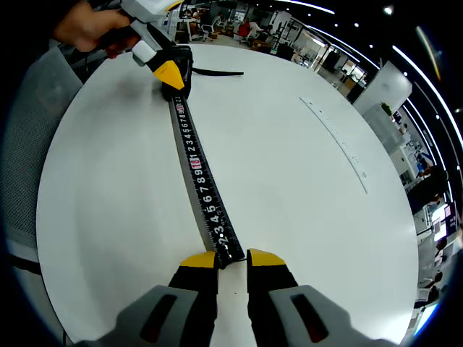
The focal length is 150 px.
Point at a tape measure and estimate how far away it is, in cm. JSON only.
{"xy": [213, 220], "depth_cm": 12.8}
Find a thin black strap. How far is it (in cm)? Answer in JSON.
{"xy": [207, 72], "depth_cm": 27.1}
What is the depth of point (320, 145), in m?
0.250
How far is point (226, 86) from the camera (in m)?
0.264
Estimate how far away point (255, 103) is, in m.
0.254
